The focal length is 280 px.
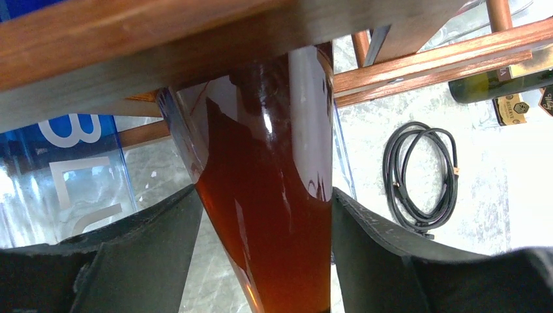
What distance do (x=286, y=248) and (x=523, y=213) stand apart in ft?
2.40

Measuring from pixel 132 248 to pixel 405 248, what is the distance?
7.1 cm

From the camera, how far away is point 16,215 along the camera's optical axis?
0.310ft

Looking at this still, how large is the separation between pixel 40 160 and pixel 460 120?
0.58m

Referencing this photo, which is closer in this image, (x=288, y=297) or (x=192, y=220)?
(x=288, y=297)

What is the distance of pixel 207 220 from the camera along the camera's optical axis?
0.24 m

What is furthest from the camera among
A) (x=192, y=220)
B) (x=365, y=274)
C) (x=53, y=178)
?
(x=192, y=220)

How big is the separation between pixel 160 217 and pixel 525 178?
2.538 feet

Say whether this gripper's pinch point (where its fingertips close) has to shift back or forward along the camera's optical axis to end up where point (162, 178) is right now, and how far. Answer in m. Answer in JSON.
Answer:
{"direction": "forward", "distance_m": 0.071}

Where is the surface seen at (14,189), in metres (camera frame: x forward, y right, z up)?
(0.095, -0.089, -0.011)

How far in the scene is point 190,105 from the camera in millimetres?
82

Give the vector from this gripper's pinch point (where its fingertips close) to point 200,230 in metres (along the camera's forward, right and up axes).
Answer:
(0.084, -0.056, -0.042)

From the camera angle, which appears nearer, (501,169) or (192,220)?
(192,220)

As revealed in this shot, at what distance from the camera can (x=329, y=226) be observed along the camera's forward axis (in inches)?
4.14

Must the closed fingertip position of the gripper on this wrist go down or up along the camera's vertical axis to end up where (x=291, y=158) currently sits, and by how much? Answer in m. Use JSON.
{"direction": "up", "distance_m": 0.017}

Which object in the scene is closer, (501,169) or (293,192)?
(293,192)

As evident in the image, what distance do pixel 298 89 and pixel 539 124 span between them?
77.1 cm

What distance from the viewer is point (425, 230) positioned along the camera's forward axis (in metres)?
0.39

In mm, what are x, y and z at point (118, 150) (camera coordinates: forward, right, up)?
(140, -79, 4)

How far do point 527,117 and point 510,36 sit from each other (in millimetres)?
462

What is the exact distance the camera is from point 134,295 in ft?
0.25

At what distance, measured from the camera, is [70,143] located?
0.375 ft

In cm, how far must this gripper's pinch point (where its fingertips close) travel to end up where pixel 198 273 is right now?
12.5

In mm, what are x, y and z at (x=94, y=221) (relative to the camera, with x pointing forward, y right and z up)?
(117, -76, -27)

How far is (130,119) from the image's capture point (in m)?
0.21

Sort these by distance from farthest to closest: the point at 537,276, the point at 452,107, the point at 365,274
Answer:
the point at 452,107 > the point at 365,274 > the point at 537,276

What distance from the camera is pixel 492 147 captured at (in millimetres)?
566
